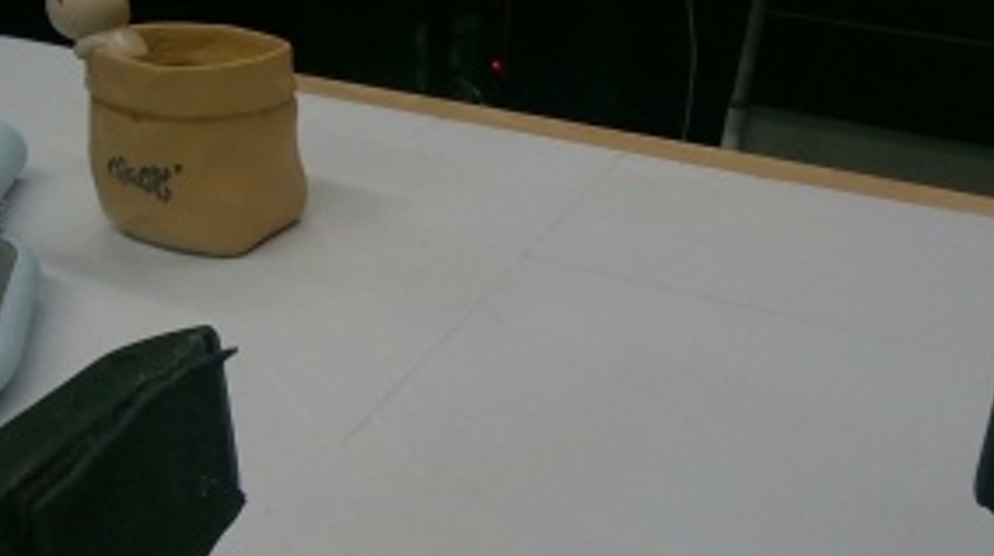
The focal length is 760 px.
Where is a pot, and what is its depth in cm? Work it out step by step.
Pixel: (194, 134)
Endpoints: (88, 145), (295, 136)
Apparent size = √((295 - 88)² + (145 - 136)²) = 207 px
Actual size ≈ 7.9 cm
Distance = focal length · actual size / apparent size = 760 · 7.9 / 207 = 29.0 cm
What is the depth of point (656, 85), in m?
1.67
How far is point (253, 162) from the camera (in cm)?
29.3
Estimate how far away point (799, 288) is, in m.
0.31
